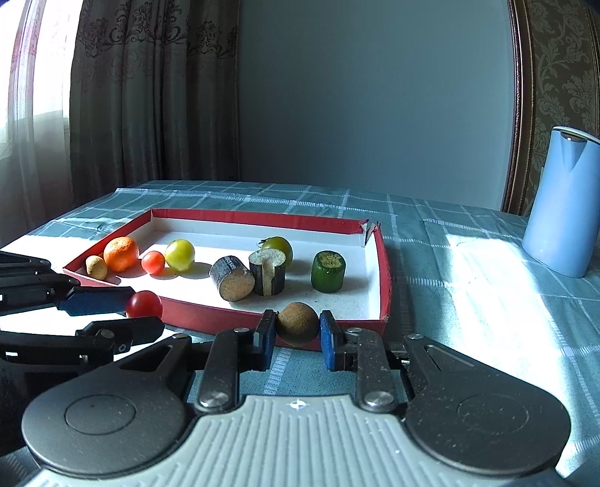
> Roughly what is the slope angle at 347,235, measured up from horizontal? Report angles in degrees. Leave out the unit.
71
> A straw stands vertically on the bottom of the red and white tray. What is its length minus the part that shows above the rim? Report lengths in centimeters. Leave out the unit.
3.1
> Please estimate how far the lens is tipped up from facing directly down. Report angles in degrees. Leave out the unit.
65
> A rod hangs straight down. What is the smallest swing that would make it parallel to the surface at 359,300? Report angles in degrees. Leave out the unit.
88
